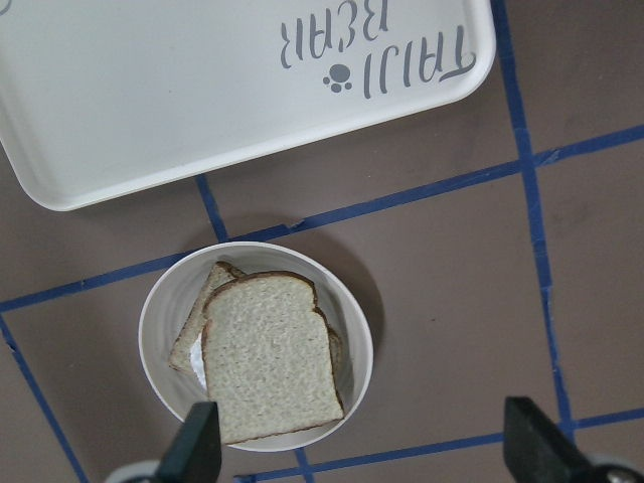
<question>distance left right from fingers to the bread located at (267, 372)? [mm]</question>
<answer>58 millimetres left or so.</answer>
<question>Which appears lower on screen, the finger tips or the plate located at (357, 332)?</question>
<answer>The finger tips are lower in the image.</answer>
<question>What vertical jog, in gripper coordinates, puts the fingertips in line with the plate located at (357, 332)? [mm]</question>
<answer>Go 38 millimetres down.</answer>
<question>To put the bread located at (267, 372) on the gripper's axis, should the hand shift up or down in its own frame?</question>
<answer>It's down.</answer>
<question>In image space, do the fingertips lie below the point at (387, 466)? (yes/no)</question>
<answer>No.</answer>
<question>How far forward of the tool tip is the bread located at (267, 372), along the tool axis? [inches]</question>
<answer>About 8.2 inches.</answer>
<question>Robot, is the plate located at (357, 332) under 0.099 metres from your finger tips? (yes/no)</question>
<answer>No</answer>
